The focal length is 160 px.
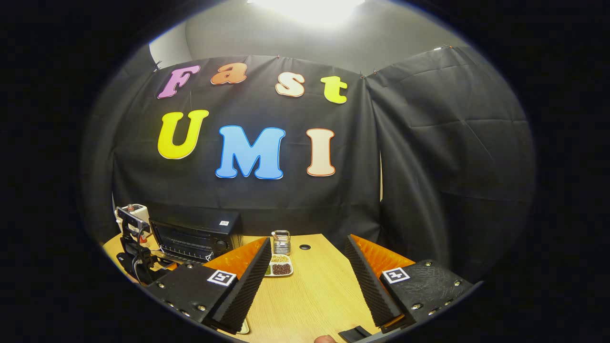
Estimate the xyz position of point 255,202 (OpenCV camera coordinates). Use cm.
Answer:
(-23.7, 14.7, 67.1)

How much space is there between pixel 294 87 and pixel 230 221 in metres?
0.795

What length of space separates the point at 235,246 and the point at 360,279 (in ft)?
1.545

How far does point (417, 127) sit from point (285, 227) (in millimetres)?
893

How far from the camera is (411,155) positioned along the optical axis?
642 mm

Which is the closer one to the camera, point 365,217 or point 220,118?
point 220,118

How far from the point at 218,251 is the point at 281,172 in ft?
1.554

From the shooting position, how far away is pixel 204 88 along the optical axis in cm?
55.3

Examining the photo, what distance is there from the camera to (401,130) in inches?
27.00

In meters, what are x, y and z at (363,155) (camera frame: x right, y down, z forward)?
(0.317, -0.126, 0.799)

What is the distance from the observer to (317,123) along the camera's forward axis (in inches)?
29.35

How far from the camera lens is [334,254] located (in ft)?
1.831

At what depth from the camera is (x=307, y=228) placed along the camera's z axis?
75.2 centimetres

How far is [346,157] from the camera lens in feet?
2.610

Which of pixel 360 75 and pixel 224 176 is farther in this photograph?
pixel 360 75

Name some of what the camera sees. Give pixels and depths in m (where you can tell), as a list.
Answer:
- wooden table [310,290]
- oven [195,233]: 0.349 m

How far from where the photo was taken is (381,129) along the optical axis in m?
0.789
